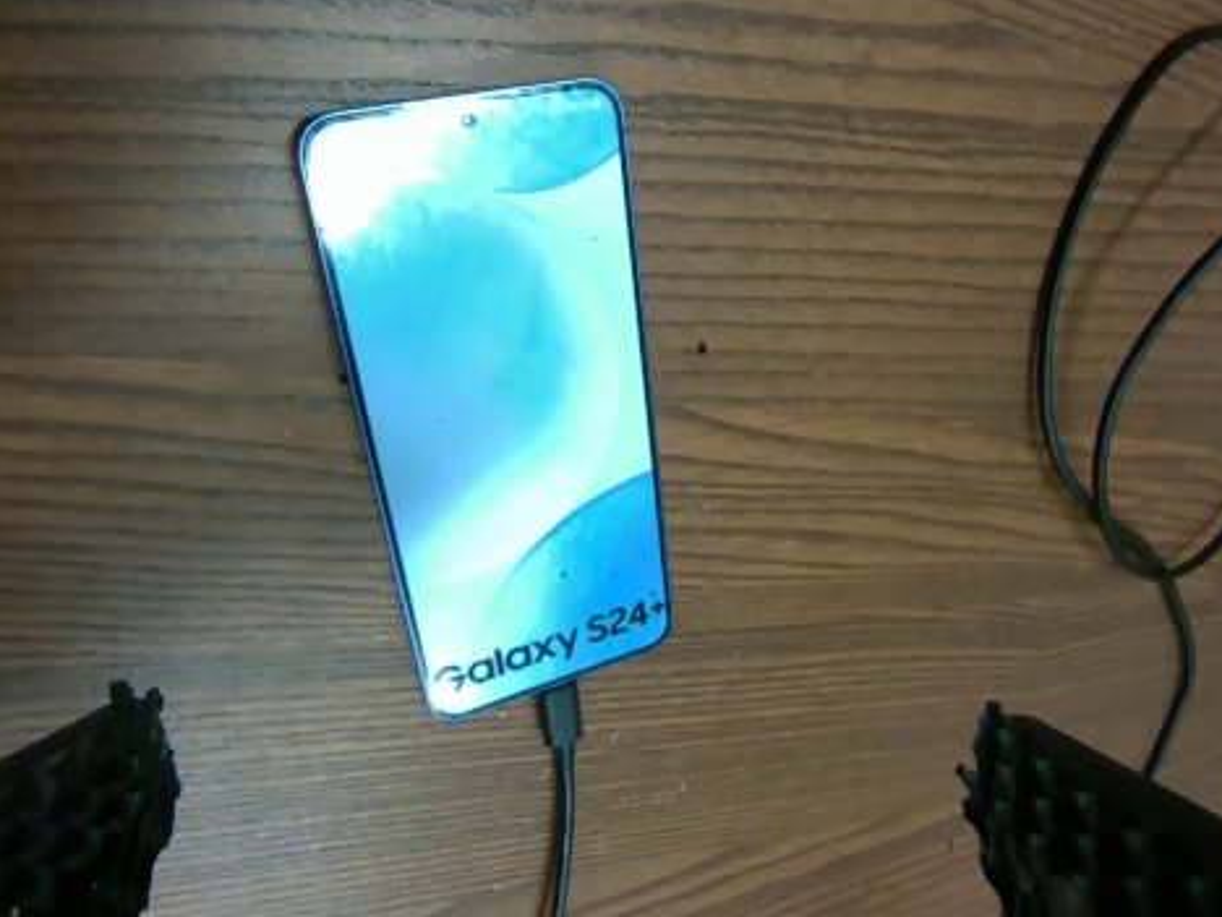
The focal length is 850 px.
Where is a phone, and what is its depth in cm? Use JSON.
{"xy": [463, 186], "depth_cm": 19.2}
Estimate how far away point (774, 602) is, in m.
0.28
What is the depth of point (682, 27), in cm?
20.9
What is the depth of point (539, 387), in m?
0.21
